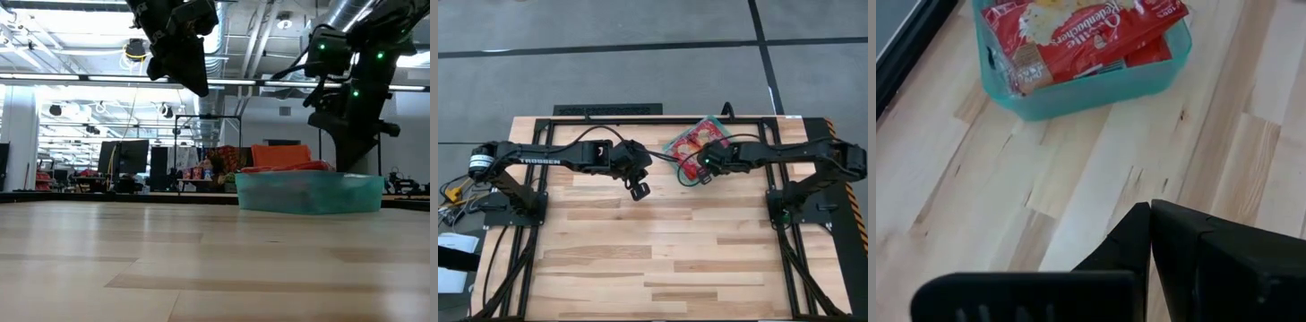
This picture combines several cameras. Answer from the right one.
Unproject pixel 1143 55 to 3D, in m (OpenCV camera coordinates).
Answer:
(0.048, -0.097, 0.263)

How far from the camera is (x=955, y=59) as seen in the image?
0.35 m

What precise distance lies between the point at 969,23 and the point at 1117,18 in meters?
0.20

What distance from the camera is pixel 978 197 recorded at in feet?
0.99

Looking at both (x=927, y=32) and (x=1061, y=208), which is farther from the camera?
(x=927, y=32)

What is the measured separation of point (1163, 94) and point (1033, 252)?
212 millimetres

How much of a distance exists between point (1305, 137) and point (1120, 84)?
20.3cm

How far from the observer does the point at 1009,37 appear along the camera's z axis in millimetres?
266

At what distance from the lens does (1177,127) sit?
30.0 centimetres

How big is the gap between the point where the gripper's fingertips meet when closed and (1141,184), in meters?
0.18

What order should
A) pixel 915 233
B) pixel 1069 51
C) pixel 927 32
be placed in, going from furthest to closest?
1. pixel 927 32
2. pixel 915 233
3. pixel 1069 51

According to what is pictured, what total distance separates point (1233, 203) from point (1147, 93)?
0.14m

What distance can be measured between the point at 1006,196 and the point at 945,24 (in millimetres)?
229

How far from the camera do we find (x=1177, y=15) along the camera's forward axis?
25.5 centimetres

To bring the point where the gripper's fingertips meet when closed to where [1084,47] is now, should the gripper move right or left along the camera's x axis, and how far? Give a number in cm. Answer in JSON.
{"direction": "left", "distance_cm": 2.7}

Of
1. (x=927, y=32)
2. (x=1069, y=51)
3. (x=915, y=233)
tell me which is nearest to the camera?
(x=1069, y=51)

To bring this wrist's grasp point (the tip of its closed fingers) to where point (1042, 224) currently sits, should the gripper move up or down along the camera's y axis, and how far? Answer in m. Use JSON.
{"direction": "down", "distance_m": 0.041}

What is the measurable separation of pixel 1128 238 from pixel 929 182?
11.58 inches

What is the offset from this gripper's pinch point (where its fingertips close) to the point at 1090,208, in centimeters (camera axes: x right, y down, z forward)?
(-2.2, 2.7, 17.8)

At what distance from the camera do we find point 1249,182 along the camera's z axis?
27.5 cm

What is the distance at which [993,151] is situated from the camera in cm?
31.5

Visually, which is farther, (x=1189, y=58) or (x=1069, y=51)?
(x=1189, y=58)

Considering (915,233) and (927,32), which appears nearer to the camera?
(915,233)

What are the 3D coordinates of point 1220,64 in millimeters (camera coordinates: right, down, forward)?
(148, -110, 317)

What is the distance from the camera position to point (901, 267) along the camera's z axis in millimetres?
290

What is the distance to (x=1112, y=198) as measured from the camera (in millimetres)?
286

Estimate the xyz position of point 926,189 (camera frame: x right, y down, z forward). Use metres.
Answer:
(-0.166, 0.029, 0.310)
